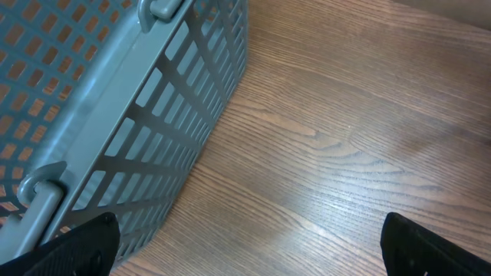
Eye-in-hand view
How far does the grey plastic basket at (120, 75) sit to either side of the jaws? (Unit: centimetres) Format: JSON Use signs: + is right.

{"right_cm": -6.5}

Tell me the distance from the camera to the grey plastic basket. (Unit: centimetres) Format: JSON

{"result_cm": 13.0}

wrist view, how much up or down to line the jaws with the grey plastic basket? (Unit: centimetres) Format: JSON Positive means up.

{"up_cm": 4.5}

